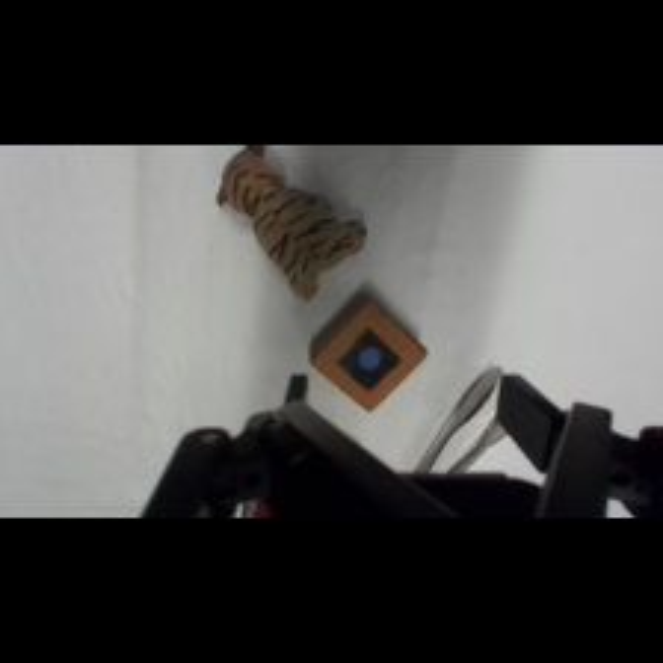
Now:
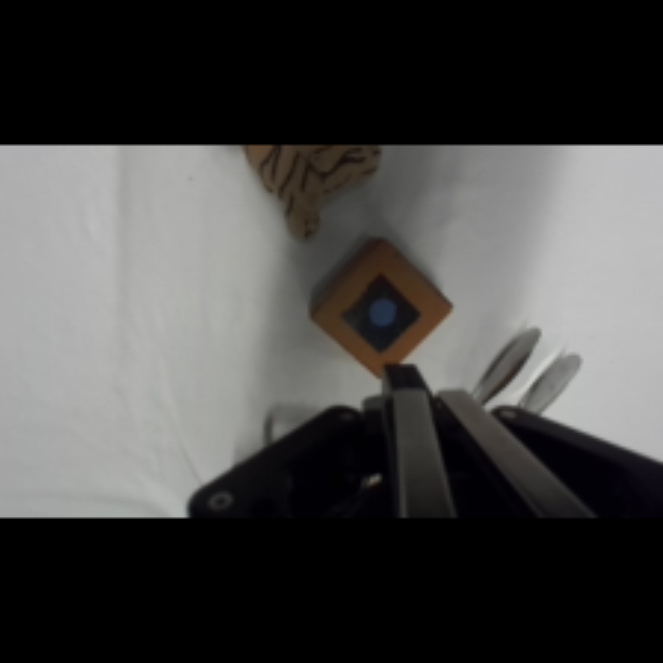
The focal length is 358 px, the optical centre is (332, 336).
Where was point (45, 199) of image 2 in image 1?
[90, 268]
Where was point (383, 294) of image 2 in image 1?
[370, 344]
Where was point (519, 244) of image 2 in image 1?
[484, 297]
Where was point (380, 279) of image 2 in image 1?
[367, 332]
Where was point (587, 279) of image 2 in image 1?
[542, 324]
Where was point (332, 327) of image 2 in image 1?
[328, 371]
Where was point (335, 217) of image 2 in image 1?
[330, 278]
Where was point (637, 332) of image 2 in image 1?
[586, 367]
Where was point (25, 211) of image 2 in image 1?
[73, 277]
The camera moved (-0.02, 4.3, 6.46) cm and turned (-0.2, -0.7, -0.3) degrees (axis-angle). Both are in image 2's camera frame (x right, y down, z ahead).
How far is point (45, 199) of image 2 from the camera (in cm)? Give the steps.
Match in image 1: (90, 268)
Lens distortion: small
Without the rotation = (90, 268) rotated by (0.2, 0.7, 0.3) degrees = (97, 266)
Shift in y = 266 − 199 = 67 px
Pixels from centre = 266 − 336 = -70 px
Depth = (focal length × move down − pixels from centre × move ahead) / shift = (358 × 4.3 − (-70) × 6.46) / 67 = (1539.4 − (-452.2)) / 67 = 1991.6 / 67 = 29.7 cm
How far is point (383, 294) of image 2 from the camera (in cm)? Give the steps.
Match in image 1: (370, 344)
Lens distortion: small
Without the rotation = (370, 344) rotated by (0.2, 0.7, 0.3) degrees = (374, 343)
Shift in y = 343 − 294 = 49 px
Pixels from centre = 343 − 336 = 7 px
Depth = (focal length × move down − pixels from centre × move ahead) / shift = (358 × 4.3 − 7 × 6.46) / 49 = (1539.4 − 45.22) / 49 = 1494.18 / 49 = 30.5 cm
